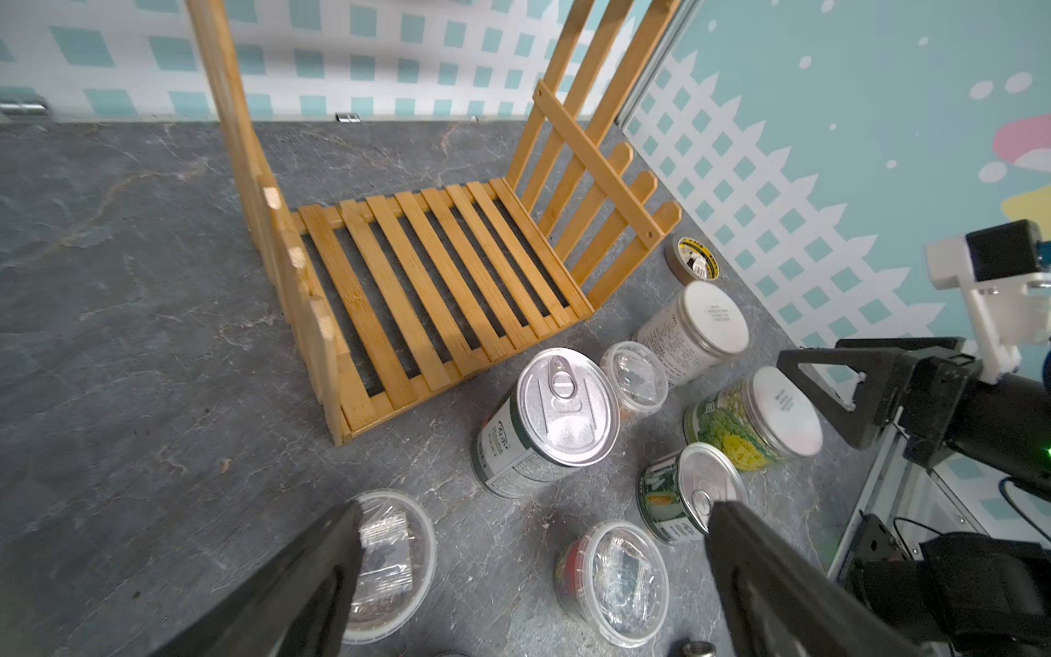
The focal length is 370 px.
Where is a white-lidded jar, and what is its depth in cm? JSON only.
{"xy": [695, 334], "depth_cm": 36.9}
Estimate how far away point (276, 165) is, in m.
0.386
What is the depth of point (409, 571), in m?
0.212
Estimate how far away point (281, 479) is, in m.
0.258
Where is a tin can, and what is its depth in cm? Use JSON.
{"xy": [549, 432], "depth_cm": 22.7}
